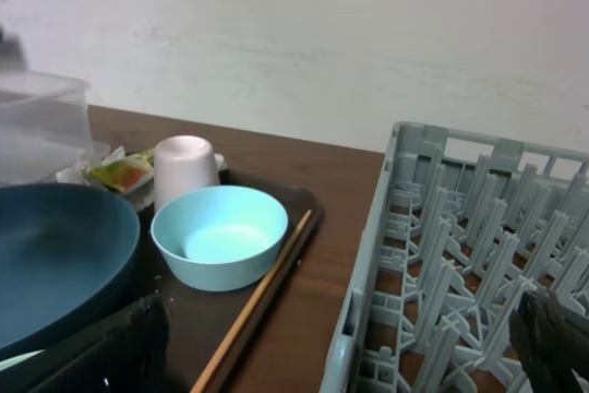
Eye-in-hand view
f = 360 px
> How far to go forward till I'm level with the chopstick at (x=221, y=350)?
approximately 11.1 cm
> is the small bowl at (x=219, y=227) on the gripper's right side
no
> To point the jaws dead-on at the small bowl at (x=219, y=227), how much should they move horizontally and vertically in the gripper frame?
left: 12.2 cm, down: 11.4 cm
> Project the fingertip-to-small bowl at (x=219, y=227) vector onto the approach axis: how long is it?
approximately 25.1 cm
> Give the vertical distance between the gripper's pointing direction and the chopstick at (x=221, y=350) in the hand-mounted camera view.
down: 13.6 cm
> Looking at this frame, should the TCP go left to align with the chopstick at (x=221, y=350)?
yes
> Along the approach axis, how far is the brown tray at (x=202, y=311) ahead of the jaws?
approximately 14.8 cm
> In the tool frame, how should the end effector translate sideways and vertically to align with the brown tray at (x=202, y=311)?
left: 10.8 cm, down: 13.4 cm
